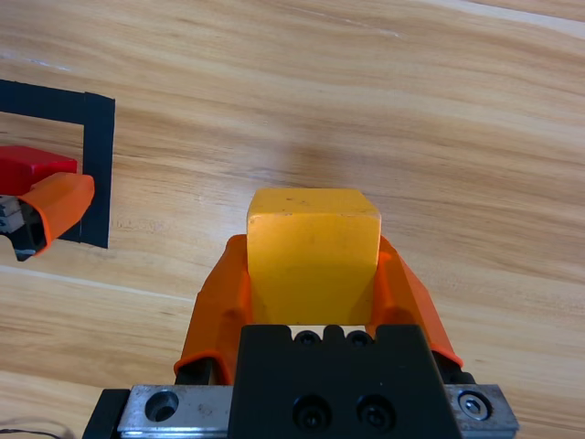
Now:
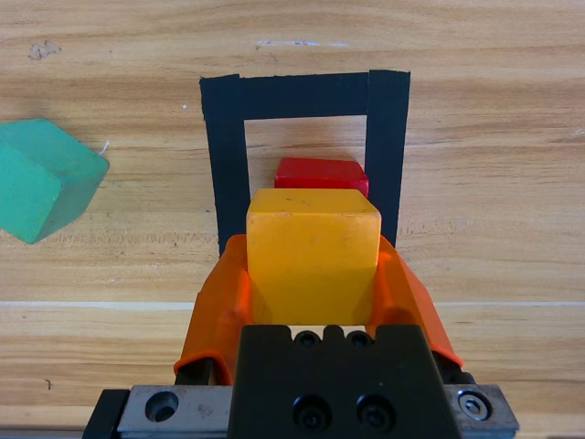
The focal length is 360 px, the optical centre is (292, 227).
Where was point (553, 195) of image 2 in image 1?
[227, 215]
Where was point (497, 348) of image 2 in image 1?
hidden
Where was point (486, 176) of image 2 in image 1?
[176, 190]
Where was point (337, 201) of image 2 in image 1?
moved
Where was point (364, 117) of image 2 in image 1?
[82, 126]
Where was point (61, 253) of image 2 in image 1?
out of view
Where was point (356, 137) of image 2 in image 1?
[76, 140]
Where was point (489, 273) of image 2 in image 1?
[184, 273]
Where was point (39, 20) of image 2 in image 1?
out of view
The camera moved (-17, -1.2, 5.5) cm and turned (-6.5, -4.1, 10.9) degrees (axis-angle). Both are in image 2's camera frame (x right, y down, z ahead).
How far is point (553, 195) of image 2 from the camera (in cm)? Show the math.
Same point in image 1: (227, 215)
Lens distortion: small
With the camera's turn undone = (227, 215) rotated by (6.5, 4.1, -10.9) degrees = (248, 184)
Shift in x = 248 - 553 = -305 px
Pixels from centre = 248 - 292 = -44 px
Depth = (focal length × move right - pixels from centre × move ahead) / shift = (360 × (-17) - (-44) × 5.5) / (-305) = (-6120 - (-242)) / (-305) = -5878 / (-305) = 19.3 cm
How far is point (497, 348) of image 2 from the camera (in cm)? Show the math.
Same point in image 1: hidden, so can't triangulate
Depth by eye ≈ 22.9 cm
